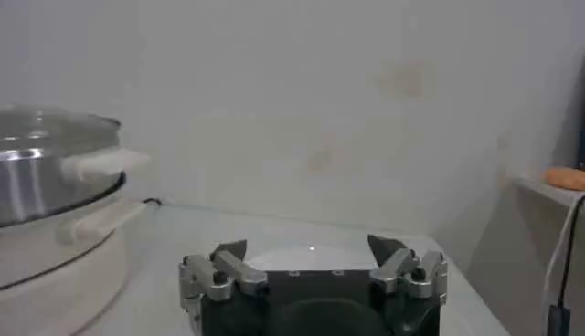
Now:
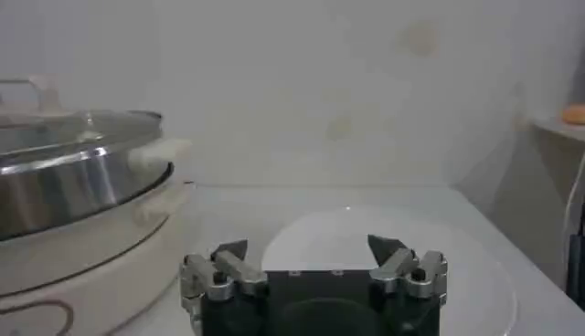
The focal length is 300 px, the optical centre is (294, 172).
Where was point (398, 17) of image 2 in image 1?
[390, 60]
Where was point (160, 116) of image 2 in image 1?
[119, 123]
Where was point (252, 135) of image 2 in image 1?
[229, 159]
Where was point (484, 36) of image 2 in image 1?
[473, 89]
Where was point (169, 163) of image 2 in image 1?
[122, 176]
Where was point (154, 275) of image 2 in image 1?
[77, 304]
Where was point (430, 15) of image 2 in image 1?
[421, 62]
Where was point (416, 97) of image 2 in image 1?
[401, 140]
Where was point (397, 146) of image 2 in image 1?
[377, 188]
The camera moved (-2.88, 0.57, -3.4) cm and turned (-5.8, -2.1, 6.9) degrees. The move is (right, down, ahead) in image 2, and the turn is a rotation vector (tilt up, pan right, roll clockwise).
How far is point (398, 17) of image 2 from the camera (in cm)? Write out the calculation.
In image 1: (390, 60)
Lens distortion: small
With the camera's turn undone = (390, 60) rotated by (5.8, 2.1, -6.9) degrees = (390, 10)
Parallax in x = 390 − 398 = -8 px, too small to triangulate
Depth ≈ 58.1 cm
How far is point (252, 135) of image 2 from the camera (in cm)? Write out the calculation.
In image 1: (229, 159)
Lens distortion: small
With the camera's turn undone = (229, 159) rotated by (5.8, 2.1, -6.9) degrees = (237, 136)
Parallax in x = 237 − 252 = -15 px
Pixels from centre = 237 − 294 = -57 px
Depth = (focal length × move right − pixels from centre × move ahead) / parallax = (300 × (-2.88) − (-57) × (-3.4)) / (-15) = (-864 − 193.8) / (-15) = -1057.8 / (-15) = 70.5 cm
